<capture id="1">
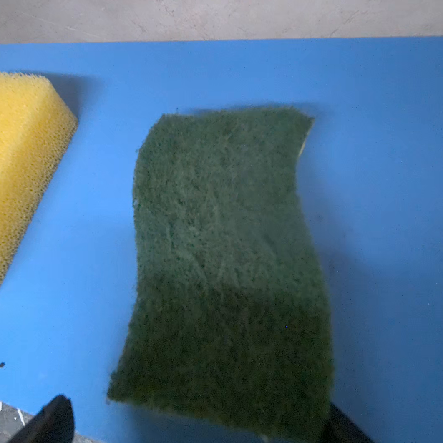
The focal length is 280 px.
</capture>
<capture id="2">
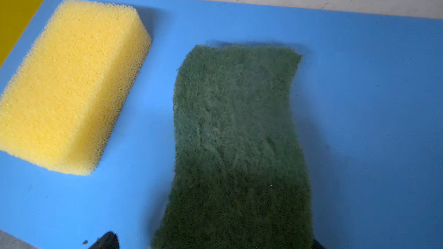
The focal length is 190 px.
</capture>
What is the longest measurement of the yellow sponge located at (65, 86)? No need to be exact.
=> I make the yellow sponge located at (65, 86) about 112mm.
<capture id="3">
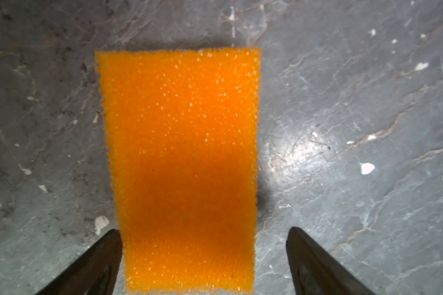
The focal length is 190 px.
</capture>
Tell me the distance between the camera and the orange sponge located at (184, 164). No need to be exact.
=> About 100mm.
